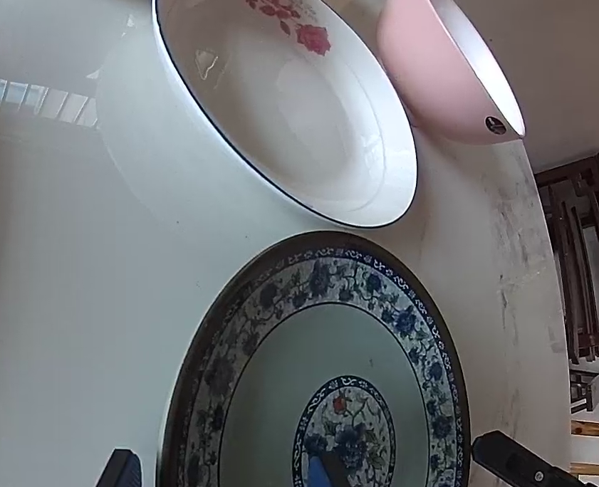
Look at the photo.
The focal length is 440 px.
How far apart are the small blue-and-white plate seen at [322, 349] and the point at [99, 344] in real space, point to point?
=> 9.6 cm.
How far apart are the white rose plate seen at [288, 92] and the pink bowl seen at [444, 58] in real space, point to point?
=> 11.0 cm.
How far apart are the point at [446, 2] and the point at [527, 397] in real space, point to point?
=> 38.8 cm.
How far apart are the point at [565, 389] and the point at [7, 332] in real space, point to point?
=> 69.8 cm.
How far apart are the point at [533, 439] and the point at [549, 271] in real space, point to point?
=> 31.0 cm.
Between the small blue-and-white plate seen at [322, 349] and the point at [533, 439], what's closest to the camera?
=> The small blue-and-white plate seen at [322, 349].
